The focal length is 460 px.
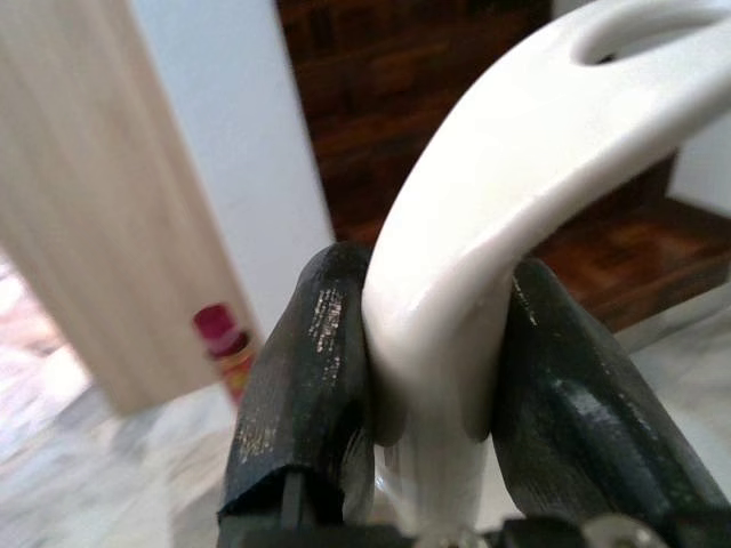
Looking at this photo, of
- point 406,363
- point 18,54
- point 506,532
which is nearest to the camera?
point 406,363

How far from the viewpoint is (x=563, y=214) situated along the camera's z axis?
7.8cm

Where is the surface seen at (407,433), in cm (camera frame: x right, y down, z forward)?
(0.6, 2.6, 7.1)

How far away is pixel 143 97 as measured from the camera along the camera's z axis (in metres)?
0.907

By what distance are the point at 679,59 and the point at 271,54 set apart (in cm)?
54.7

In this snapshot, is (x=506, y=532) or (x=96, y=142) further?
(x=96, y=142)

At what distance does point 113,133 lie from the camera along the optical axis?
916 mm

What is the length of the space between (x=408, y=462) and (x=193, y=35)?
56.2 cm

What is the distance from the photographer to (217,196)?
1.990ft

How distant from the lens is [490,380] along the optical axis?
0.065m

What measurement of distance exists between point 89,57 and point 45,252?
41.1 centimetres

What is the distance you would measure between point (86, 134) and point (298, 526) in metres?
1.034

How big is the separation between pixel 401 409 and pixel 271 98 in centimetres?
56.5

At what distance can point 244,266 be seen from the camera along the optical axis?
663 millimetres

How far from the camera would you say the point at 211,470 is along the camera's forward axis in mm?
1012

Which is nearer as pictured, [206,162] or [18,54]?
[206,162]

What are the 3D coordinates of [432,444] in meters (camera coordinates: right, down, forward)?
(0.010, 0.028, 0.072)

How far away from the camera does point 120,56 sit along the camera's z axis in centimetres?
87.4

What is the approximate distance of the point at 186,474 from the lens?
1.020 meters

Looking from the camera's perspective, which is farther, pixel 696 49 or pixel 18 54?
pixel 18 54

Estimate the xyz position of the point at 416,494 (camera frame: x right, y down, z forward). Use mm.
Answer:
(9, 41, 82)

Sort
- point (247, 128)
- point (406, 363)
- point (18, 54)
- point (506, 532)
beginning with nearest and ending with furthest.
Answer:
1. point (406, 363)
2. point (506, 532)
3. point (247, 128)
4. point (18, 54)
